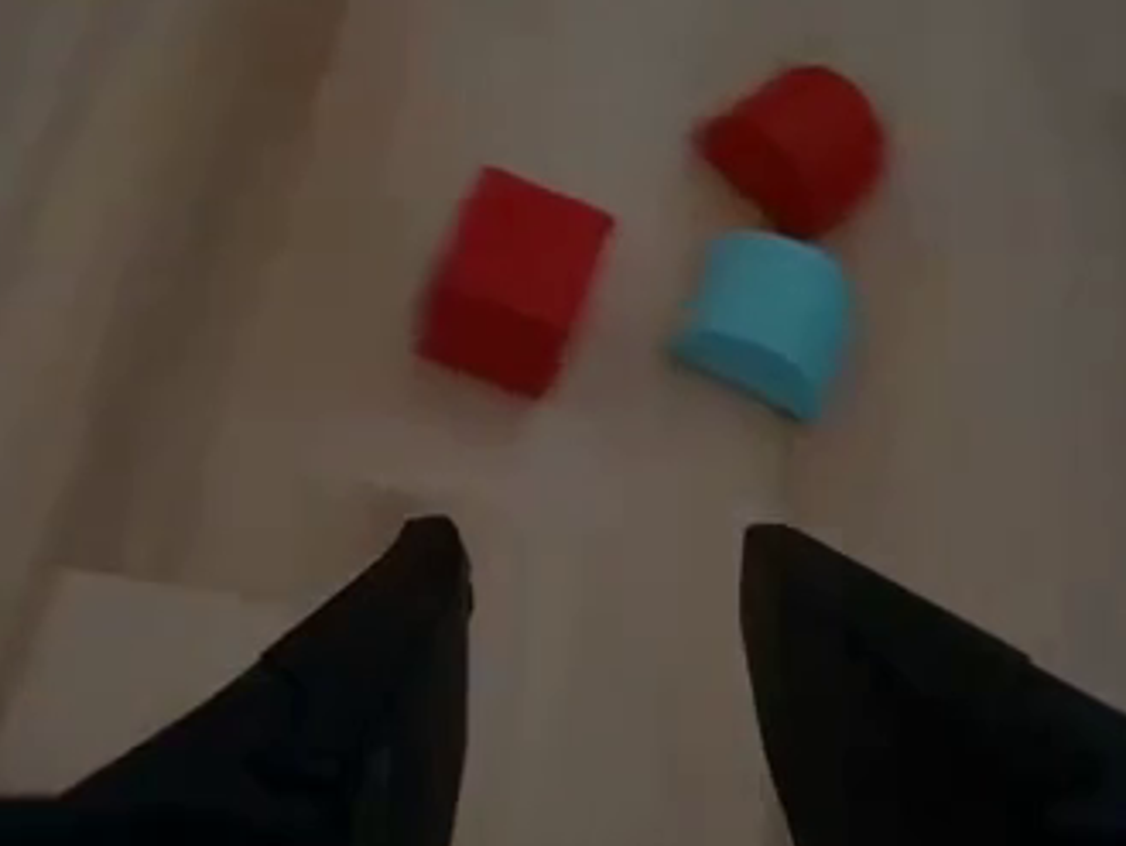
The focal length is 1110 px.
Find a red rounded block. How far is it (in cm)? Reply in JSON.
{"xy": [792, 148], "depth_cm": 25.2}
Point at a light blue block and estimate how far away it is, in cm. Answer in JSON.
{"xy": [761, 340], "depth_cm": 22.9}
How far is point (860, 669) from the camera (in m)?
0.079
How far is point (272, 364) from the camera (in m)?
0.227
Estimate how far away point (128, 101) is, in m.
0.250
